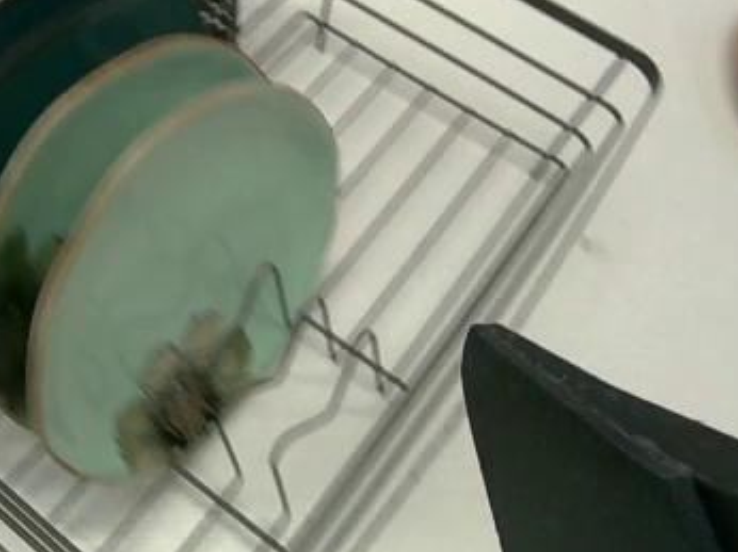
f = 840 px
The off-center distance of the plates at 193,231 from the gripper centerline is 0.02m to the left.
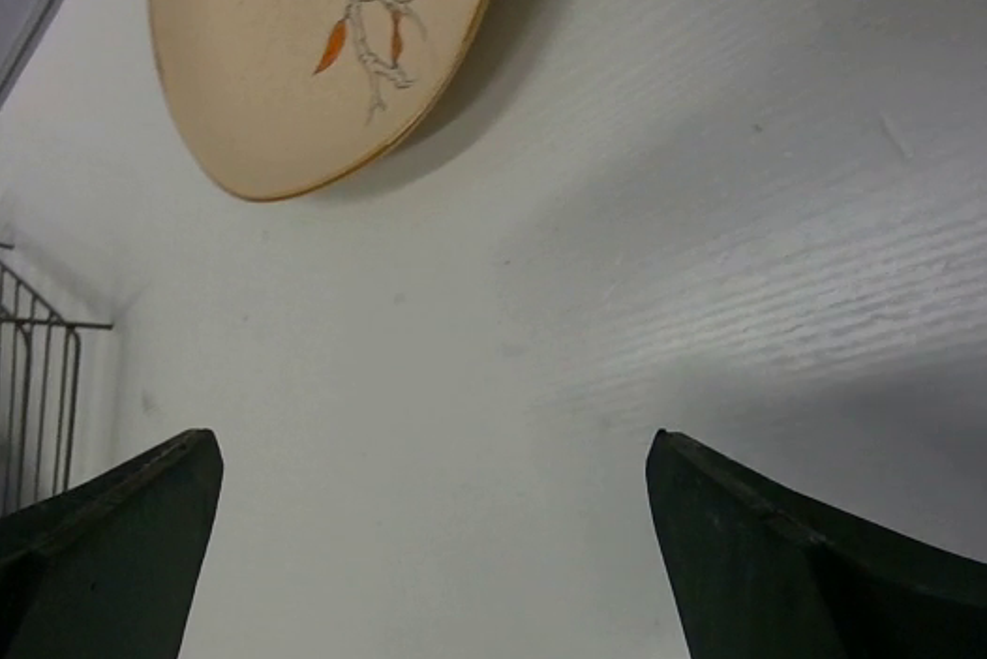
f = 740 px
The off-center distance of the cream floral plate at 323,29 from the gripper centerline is 0.04m to the left.
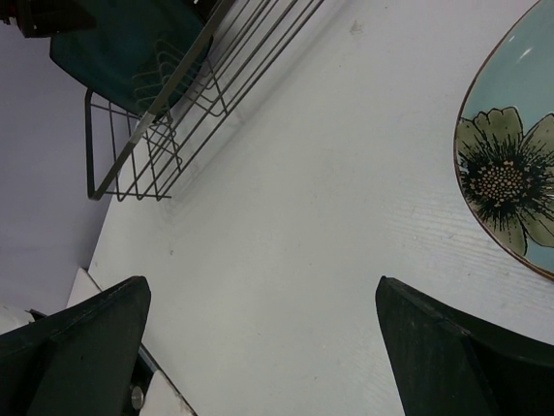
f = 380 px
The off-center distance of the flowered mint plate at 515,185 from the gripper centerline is 0.16m to the right.
